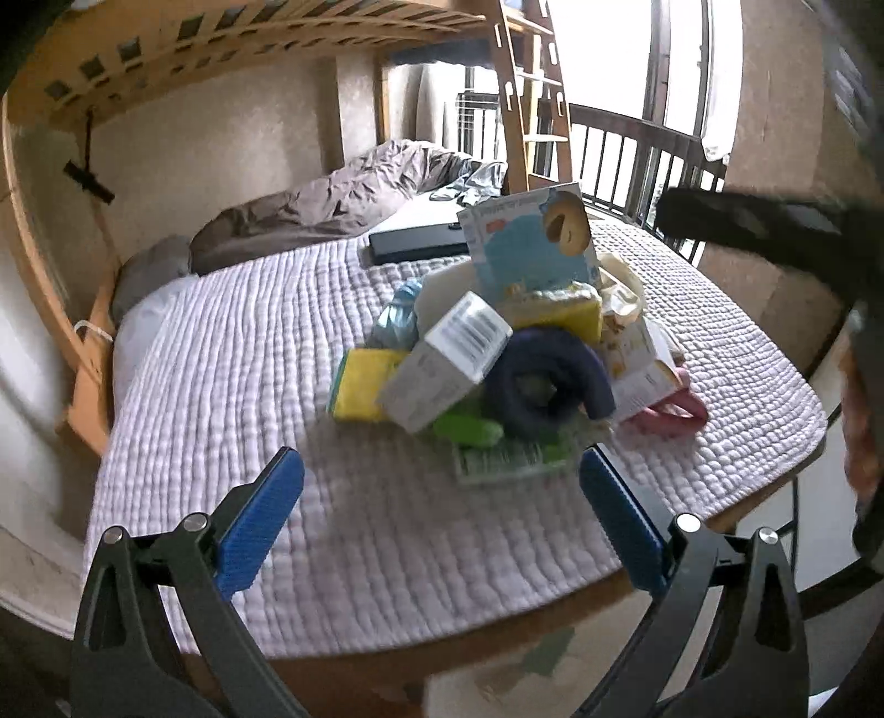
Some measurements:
(1) To pick up the white box located at (452, 360), how wide is it across?
Solution: 2.9cm
